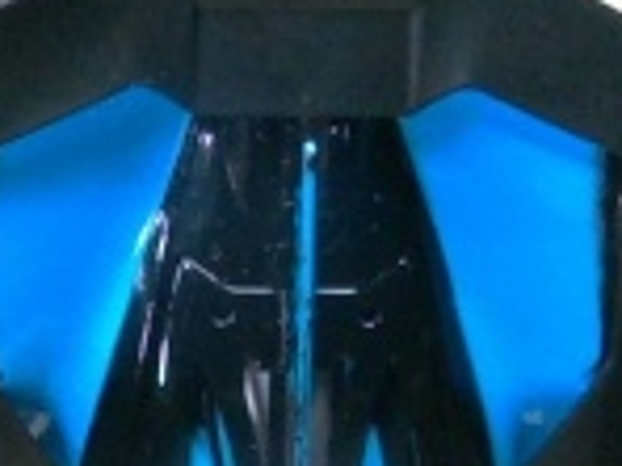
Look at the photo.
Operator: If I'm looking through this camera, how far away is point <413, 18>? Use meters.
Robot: Its depth is about 0.07 meters.
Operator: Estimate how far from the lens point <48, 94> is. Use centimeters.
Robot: Somewhere near 6 centimeters.
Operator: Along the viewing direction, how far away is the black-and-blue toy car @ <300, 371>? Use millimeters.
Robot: Depth: 73 millimeters.
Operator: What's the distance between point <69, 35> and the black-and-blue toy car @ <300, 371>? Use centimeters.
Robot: I get 3 centimeters.
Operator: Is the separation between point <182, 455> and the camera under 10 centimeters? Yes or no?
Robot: yes
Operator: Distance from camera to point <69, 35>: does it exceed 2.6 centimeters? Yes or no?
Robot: yes
